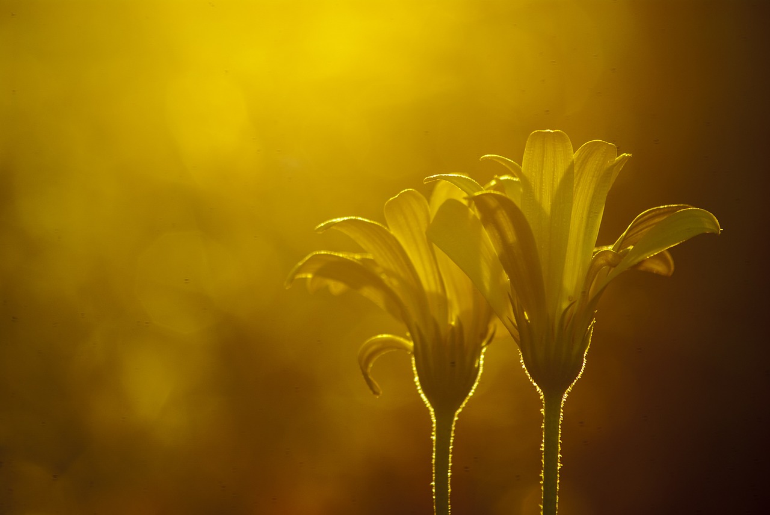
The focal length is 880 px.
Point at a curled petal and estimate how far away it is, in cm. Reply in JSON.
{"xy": [470, 252], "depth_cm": 13.6}
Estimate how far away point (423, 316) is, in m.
0.146
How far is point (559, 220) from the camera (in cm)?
13.8
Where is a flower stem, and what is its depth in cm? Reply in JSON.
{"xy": [442, 459], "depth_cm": 13.9}
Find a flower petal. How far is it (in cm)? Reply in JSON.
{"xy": [550, 204], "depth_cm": 13.9}
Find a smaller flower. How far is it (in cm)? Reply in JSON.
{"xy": [417, 306], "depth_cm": 14.6}
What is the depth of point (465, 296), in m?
0.147
